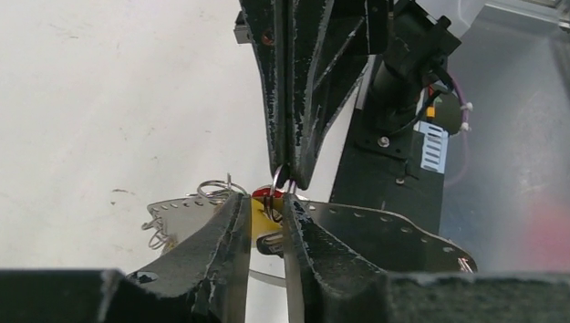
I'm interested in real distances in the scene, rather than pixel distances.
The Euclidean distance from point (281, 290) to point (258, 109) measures 9 inches.
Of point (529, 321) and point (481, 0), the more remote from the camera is point (481, 0).
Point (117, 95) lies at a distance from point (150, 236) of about 8 inches.
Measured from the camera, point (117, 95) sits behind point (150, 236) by 3 inches.
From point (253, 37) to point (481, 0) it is 14 inches.
